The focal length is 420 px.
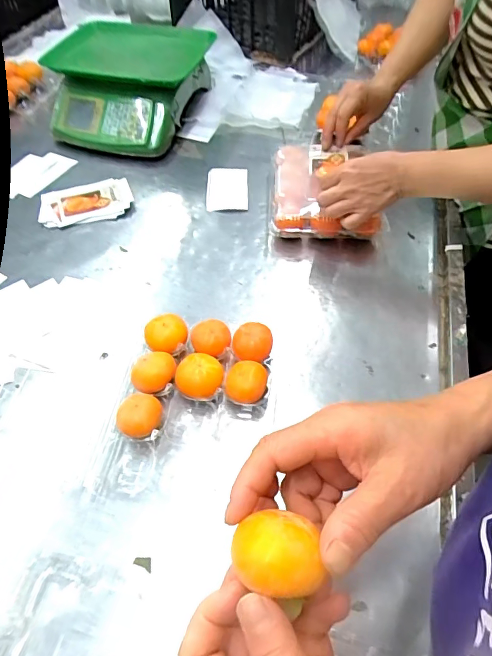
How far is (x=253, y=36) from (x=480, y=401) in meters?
1.138

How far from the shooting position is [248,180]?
0.756 metres

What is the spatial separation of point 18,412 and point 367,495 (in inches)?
16.36

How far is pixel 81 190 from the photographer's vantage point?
72.0 centimetres

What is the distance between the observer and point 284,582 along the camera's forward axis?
19.9 cm

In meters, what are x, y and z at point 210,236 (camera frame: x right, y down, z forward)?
(-0.055, -0.143, 0.660)

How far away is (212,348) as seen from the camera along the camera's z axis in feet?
1.612

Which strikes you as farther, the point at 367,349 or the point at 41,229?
the point at 41,229

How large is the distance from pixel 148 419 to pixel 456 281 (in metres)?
0.420

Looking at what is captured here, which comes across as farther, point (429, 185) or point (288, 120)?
point (288, 120)

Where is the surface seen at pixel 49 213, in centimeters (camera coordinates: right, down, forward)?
(-31.8, -18.5, 68.1)

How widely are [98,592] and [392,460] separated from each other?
296mm

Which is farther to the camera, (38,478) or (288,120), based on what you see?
(288,120)

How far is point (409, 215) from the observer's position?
2.178ft

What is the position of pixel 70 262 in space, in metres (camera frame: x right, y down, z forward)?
(-0.261, -0.097, 0.626)

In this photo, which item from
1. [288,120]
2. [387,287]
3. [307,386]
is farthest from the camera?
[288,120]

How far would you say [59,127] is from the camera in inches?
31.34

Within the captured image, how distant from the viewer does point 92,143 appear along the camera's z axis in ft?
2.584

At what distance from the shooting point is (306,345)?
523 millimetres

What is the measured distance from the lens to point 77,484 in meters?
0.427

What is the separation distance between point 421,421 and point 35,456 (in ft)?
1.305

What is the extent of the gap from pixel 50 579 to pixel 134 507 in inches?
3.51

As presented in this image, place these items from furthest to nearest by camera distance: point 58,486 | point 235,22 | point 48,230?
1. point 235,22
2. point 48,230
3. point 58,486
